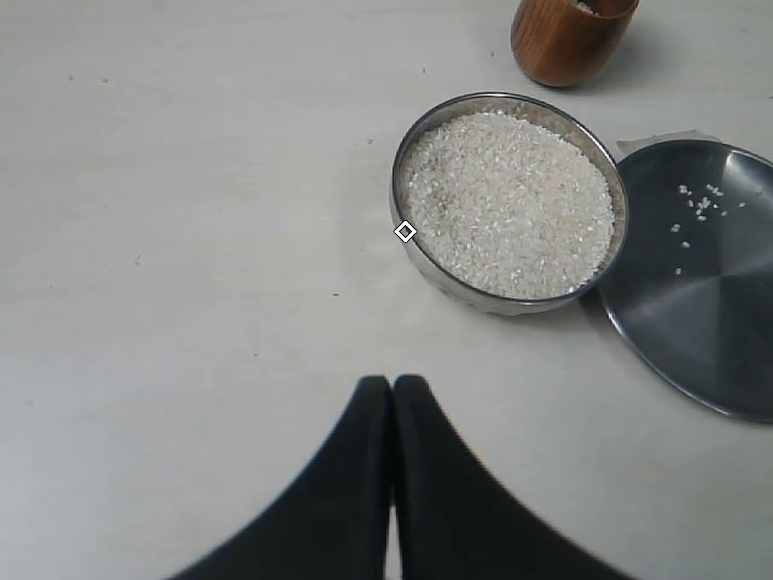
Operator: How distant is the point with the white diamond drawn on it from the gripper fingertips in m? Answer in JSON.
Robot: {"estimate_m": 0.203}
